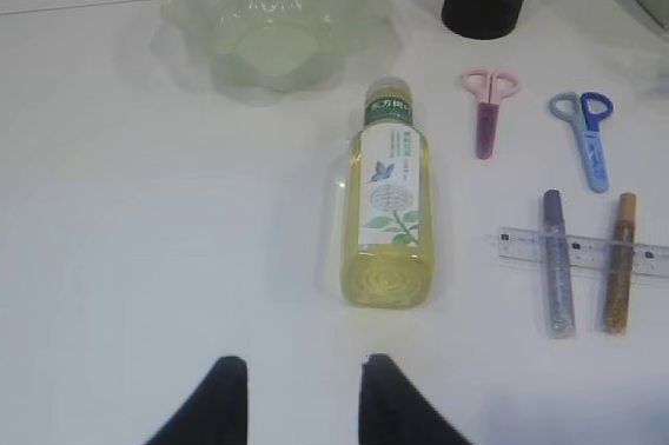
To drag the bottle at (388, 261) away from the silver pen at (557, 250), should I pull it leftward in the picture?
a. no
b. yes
b.
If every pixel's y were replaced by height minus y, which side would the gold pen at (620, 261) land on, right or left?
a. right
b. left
a.
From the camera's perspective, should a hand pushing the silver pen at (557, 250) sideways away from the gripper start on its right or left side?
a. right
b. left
b.
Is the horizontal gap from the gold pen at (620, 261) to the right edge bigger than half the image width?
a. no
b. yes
a.
